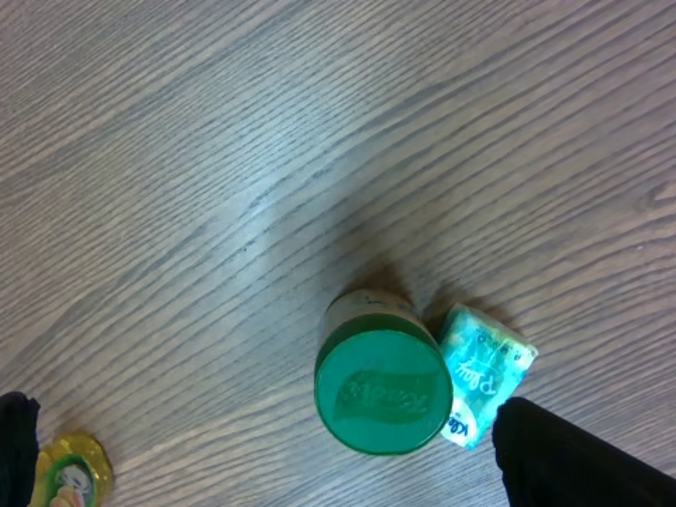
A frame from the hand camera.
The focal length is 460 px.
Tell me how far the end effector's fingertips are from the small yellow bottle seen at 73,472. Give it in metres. Looks like 0.284 m.
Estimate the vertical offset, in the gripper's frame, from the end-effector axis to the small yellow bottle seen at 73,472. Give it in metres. Go 0.197 m down.
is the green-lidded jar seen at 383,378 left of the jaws no
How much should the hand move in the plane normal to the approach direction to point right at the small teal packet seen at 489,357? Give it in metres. Move the gripper 0.122 m right and 0.093 m down.
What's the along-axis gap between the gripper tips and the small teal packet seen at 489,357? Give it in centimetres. Estimated 14.3 cm.
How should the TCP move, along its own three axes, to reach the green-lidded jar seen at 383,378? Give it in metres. The fingertips will meet the green-lidded jar seen at 383,378 after a gripper-frame move of 0.049 m right, 0.072 m down and 0.099 m forward.
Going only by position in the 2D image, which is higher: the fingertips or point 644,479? In the 2D image, the fingertips appear higher than point 644,479.
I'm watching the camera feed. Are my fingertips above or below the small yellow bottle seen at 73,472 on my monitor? In the photo, the fingertips are above the small yellow bottle seen at 73,472.
